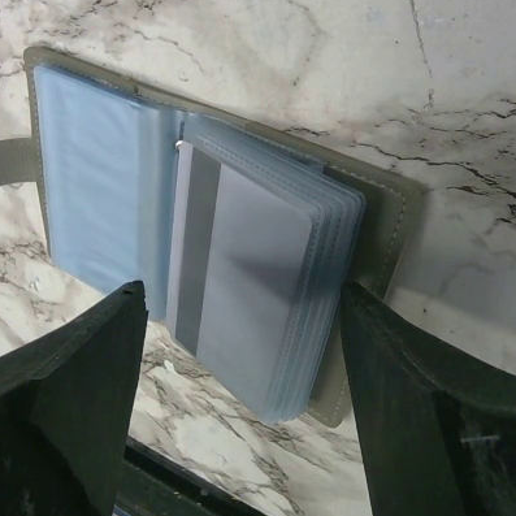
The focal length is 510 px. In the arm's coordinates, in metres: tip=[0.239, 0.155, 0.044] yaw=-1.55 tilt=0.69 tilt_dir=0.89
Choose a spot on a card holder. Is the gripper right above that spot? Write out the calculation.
Card holder: pixel (122, 126)
Spot straight below the gripper: (258, 279)
Offset right in the image ≈ -0.059 m
Offset up in the image ≈ 0.038 m
Image right, in the arm's axes = (cos(yaw), sin(yaw)) = (cos(-1.55), sin(-1.55)) = (0.021, -1.000)
Image up, in the arm's axes = (-sin(yaw), cos(yaw)) = (1.000, 0.021)
Move = offset right × image right + offset up × image up = -0.059 × (0.021, -1.000) + 0.038 × (1.000, 0.021) = (0.037, 0.060) m
Goal = tip + move = (0.239, 0.155) + (0.037, 0.060) = (0.276, 0.215) m
Distance to move = √(0.037² + 0.060²) = 0.070 m
Lined up (within 0.02 m)? 0.070 ≥ 0.02, so no
